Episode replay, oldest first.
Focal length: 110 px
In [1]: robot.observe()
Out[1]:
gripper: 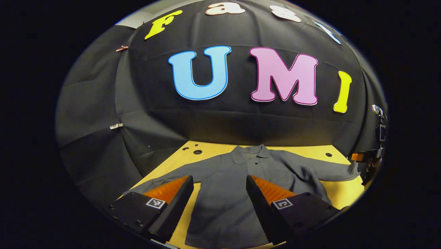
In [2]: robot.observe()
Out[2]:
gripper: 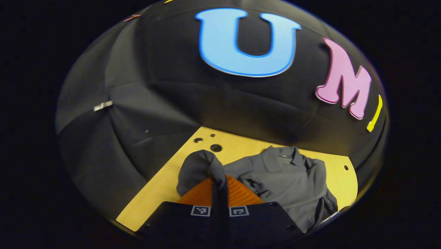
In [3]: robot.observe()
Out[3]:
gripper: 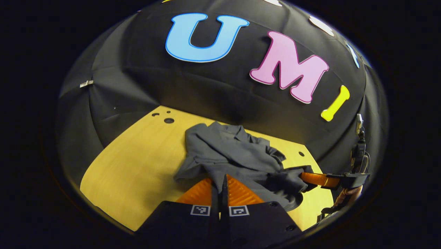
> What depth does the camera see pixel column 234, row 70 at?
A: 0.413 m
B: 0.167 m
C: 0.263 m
A
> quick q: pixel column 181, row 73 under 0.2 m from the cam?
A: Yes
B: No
B
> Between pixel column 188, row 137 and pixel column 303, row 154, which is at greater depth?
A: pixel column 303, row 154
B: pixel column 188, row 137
A
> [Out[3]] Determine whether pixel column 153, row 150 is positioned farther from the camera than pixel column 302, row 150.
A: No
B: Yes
A
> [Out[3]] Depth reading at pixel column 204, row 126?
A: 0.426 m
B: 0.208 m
A
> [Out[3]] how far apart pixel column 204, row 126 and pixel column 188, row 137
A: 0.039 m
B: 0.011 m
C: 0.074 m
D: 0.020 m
C
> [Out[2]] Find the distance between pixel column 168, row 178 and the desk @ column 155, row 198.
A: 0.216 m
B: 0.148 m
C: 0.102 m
C
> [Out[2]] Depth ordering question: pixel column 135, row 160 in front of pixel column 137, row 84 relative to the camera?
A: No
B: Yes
A
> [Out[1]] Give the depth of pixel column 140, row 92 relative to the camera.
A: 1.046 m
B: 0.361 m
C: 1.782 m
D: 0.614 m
D
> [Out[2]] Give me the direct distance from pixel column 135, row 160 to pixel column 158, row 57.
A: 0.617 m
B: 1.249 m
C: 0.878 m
A
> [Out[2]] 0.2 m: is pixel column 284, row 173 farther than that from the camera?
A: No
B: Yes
B
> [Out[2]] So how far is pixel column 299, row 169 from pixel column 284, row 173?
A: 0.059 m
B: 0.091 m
B
